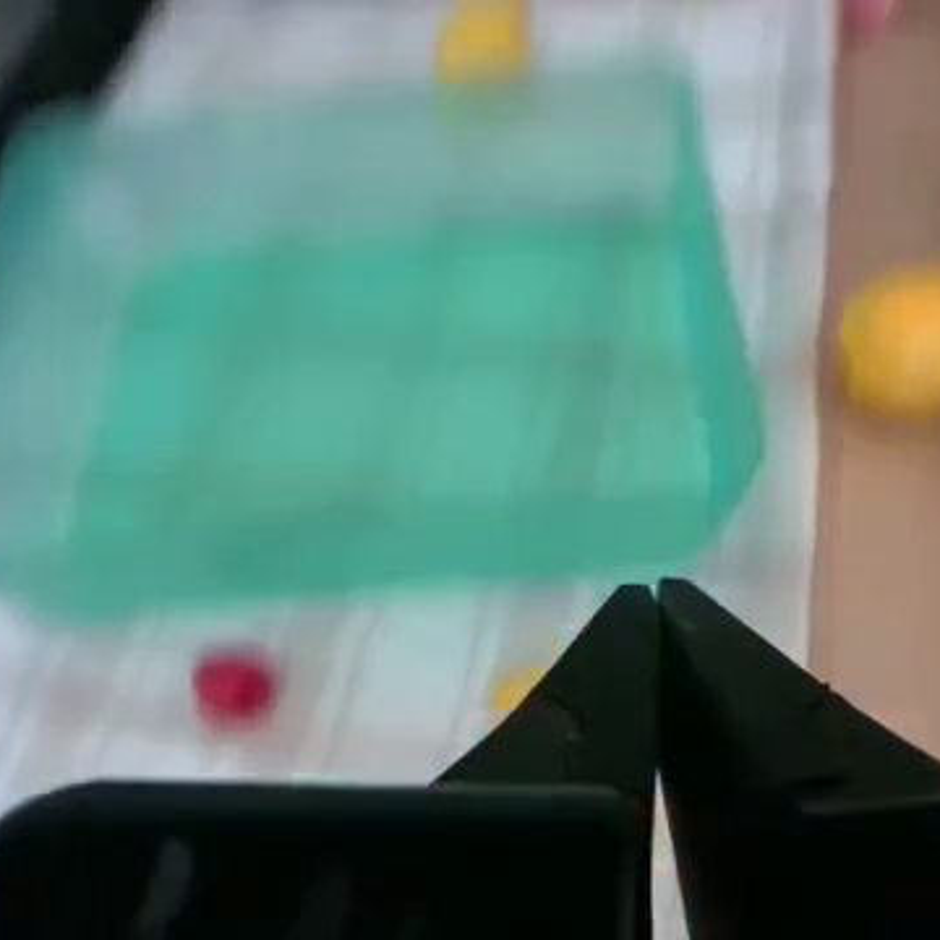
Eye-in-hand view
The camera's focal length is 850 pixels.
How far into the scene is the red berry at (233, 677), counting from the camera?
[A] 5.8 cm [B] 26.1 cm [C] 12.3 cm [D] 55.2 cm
B
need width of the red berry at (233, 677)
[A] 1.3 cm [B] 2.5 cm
B
